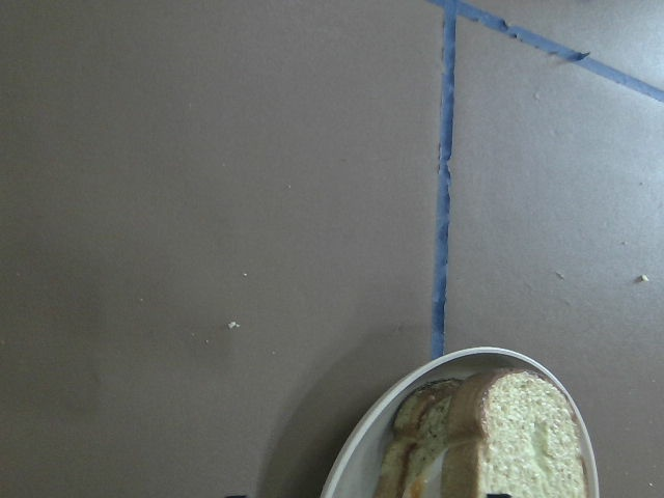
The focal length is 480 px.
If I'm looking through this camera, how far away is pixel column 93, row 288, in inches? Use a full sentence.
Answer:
Pixel column 93, row 288 has a depth from the camera of 8 in.
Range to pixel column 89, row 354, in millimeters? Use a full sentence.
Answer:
From the lens, pixel column 89, row 354 is about 213 mm away.
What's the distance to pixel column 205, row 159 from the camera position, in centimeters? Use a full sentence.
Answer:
The camera is separated from pixel column 205, row 159 by 24 cm.
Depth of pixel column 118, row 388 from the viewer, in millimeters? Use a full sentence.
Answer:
The depth of pixel column 118, row 388 is 217 mm.
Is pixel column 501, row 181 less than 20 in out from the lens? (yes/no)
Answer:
Yes
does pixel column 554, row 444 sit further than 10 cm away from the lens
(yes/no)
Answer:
Yes
